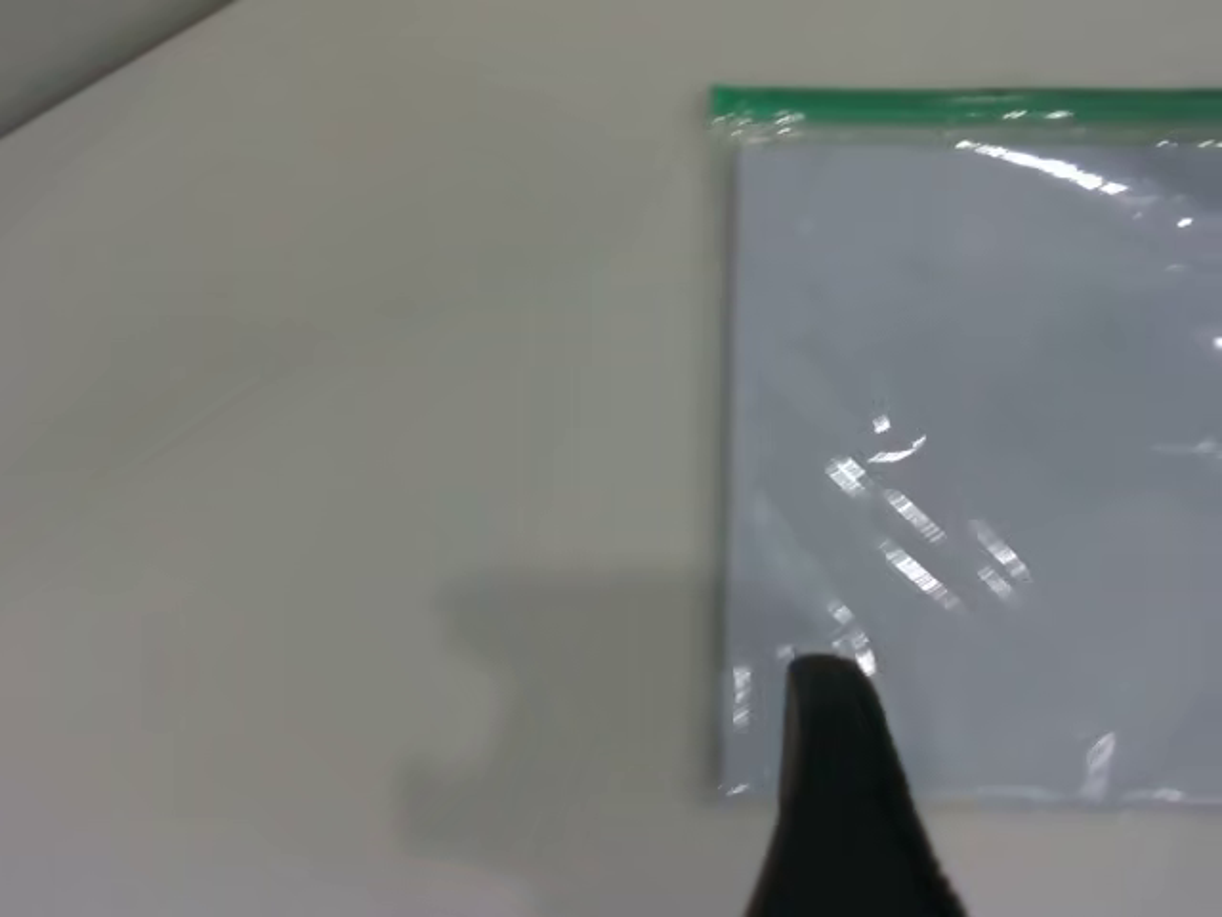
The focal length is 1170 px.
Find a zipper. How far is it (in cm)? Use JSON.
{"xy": [955, 104], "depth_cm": 40.3}
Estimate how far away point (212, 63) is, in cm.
42.4
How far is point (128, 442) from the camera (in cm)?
40.0
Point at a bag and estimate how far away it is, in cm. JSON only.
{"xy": [974, 438], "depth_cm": 39.0}
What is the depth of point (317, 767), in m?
0.38
